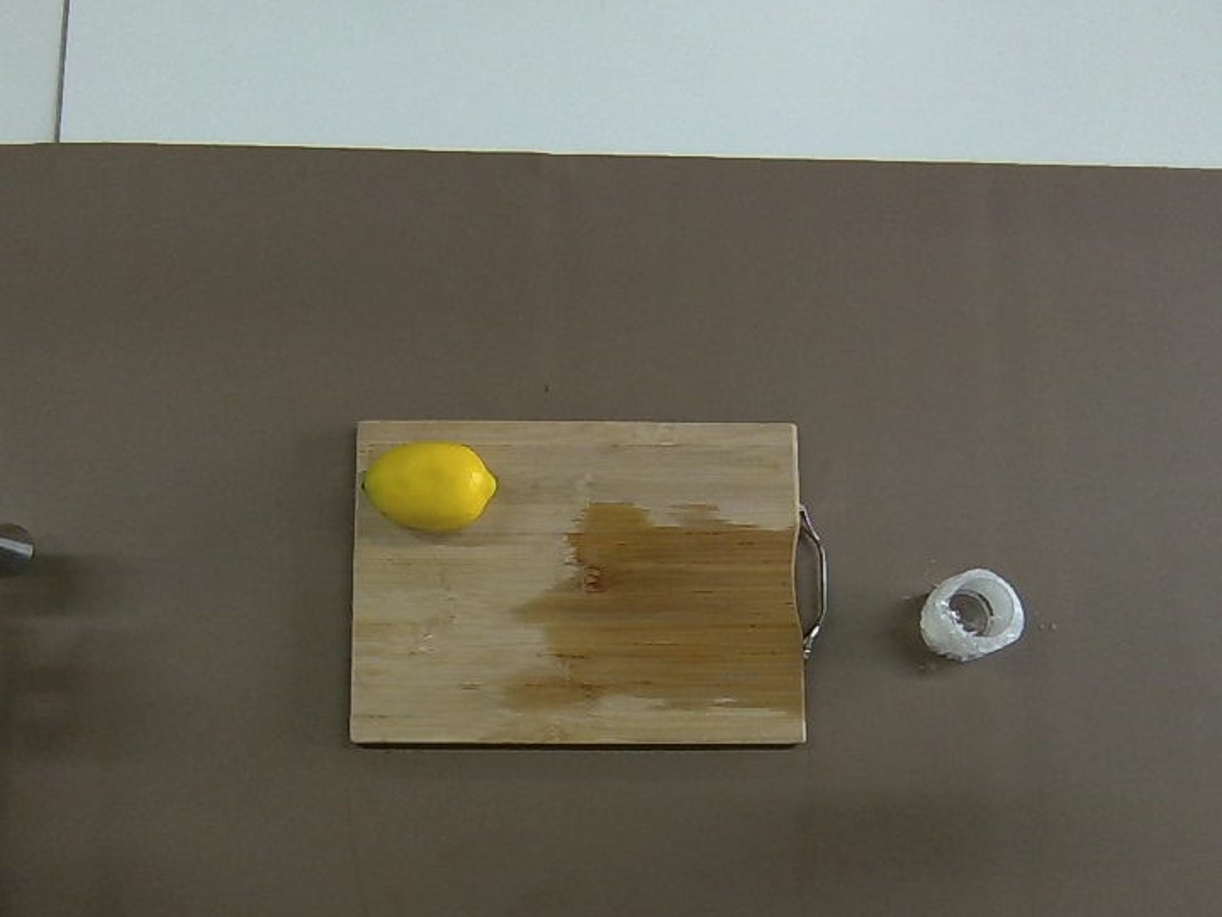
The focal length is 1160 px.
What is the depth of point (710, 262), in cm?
92.4
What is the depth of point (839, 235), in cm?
92.8
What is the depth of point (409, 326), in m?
0.913
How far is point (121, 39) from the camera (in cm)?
94.3
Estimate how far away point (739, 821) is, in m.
0.861
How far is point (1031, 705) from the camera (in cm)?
88.1
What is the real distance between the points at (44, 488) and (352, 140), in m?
0.367
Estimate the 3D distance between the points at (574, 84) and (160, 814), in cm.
65.9
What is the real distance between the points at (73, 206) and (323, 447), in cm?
28.5
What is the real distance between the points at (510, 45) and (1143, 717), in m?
0.728
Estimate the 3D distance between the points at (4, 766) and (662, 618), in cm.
49.6
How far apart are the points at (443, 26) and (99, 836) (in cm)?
69.4
